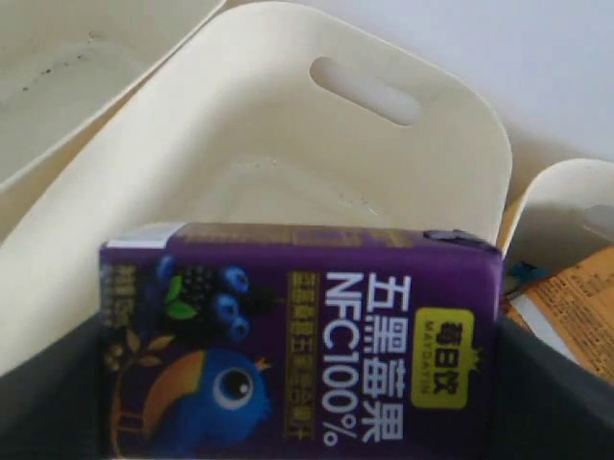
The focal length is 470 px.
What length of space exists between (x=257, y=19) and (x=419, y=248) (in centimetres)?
23.6

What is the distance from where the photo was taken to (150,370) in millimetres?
79

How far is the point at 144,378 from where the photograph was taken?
0.261 ft

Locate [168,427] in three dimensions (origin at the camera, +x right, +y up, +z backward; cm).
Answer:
(-2.3, -3.6, -7.9)

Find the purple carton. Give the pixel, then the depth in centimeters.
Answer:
[302,327], 7.9 centimeters

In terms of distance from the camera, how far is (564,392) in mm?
70

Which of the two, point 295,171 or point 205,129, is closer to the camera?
point 205,129

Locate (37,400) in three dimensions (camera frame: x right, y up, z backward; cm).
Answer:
(-3.6, -2.6, -6.5)

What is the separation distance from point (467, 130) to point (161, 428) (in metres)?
0.240

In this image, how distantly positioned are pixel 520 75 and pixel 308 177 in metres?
0.166

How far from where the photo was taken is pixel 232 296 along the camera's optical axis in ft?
0.258

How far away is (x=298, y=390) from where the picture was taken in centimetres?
7.8

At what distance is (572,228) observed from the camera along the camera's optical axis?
288mm

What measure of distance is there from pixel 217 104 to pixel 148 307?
0.778 feet

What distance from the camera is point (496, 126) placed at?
26.5 cm

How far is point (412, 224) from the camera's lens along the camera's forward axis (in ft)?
1.044

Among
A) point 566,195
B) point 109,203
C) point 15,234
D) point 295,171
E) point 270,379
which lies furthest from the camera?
point 295,171

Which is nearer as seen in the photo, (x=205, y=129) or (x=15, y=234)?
(x=15, y=234)
